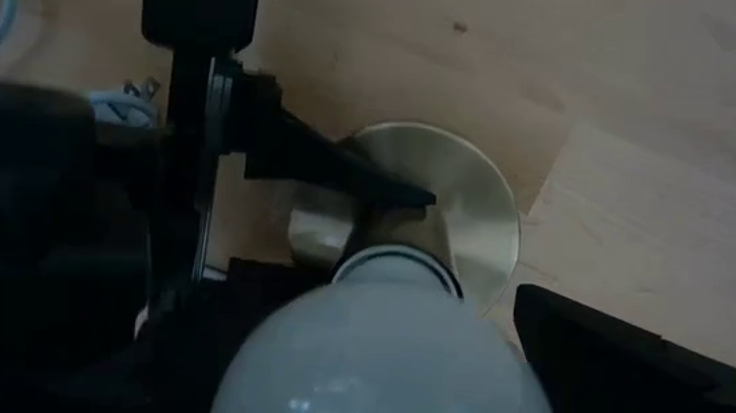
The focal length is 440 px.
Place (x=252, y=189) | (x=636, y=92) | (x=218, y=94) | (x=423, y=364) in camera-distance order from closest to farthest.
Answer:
(x=423, y=364) < (x=218, y=94) < (x=636, y=92) < (x=252, y=189)

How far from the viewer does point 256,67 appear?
7.88 inches

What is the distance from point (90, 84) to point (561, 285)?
10.01 inches

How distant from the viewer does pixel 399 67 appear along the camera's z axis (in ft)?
0.624

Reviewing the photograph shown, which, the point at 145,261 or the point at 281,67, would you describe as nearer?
the point at 145,261

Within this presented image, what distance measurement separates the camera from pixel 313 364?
0.212ft

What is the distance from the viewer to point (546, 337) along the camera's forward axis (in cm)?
9.0

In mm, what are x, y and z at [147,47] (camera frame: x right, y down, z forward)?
(-109, -79, 211)

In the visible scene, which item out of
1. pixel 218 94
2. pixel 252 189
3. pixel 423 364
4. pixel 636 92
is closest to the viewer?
pixel 423 364

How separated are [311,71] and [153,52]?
0.083m

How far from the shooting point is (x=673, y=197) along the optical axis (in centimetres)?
18.7

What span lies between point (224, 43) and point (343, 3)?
8.5cm

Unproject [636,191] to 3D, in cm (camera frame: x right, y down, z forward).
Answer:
(11.4, -0.6, 18.9)

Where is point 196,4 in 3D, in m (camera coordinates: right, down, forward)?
(-0.046, -0.054, 0.115)

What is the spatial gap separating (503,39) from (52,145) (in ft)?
0.546

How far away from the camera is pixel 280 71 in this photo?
19.9 cm

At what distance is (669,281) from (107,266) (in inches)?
8.54

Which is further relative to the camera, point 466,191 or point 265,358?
point 466,191

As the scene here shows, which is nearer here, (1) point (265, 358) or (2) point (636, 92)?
(1) point (265, 358)

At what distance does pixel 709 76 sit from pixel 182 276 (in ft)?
0.700

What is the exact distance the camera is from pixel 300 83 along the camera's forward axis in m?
0.199

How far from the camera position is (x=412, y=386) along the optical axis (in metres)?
0.062

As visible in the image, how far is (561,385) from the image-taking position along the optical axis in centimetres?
8.5
